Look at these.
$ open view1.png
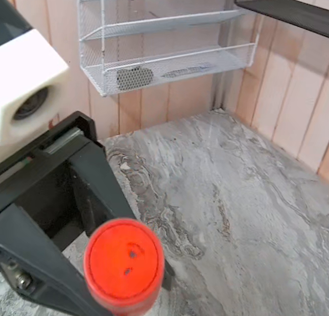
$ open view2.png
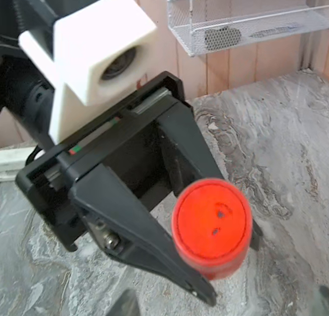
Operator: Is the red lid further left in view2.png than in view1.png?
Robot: no
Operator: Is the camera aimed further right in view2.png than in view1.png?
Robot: no
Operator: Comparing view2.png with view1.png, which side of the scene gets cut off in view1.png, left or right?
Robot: left
